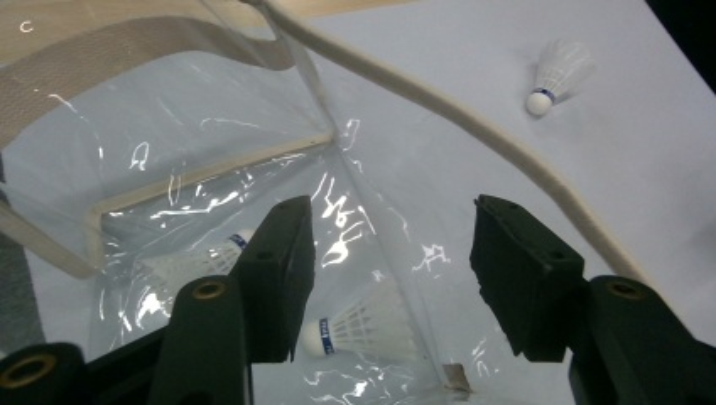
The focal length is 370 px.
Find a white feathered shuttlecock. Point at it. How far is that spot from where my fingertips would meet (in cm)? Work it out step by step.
Where the fingertips would meet: pixel (389, 227), depth: about 11.4 cm
White feathered shuttlecock: pixel (368, 329), depth: about 29.7 cm
Ahead = object depth - fingertip depth = 29.7 - 11.4 = 18.3 cm
Right of the fingertips: about -0.1 cm
Down from the fingertips: about 9.6 cm
Straight-line distance = sqrt(ahead^2 + right^2 + down^2) = sqrt(18.3^2 + (-0.1)^2 + 9.6^2) = 20.7 cm
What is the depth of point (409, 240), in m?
0.332
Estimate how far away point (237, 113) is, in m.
0.329
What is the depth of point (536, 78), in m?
0.417
